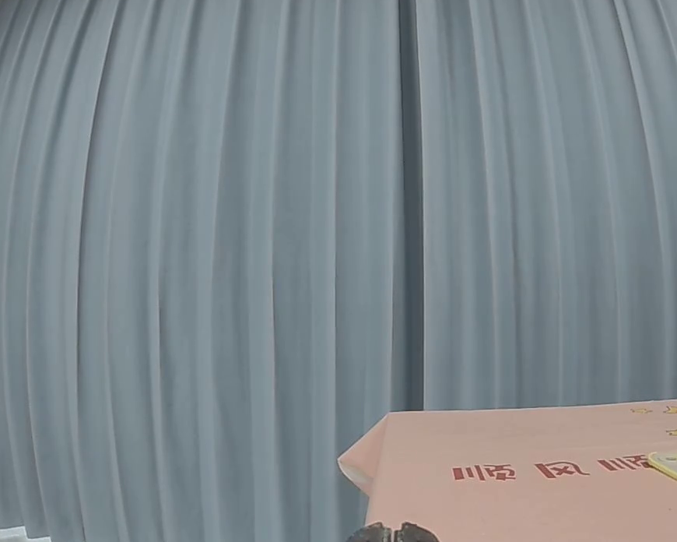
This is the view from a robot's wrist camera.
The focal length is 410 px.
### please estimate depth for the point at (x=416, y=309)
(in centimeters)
116.1 centimeters.

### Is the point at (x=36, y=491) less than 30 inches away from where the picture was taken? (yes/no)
No.

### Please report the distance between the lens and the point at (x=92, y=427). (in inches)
50.8 inches.

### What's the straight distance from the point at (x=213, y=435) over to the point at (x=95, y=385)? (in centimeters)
50.3 centimeters.

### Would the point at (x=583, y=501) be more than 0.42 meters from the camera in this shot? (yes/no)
No.

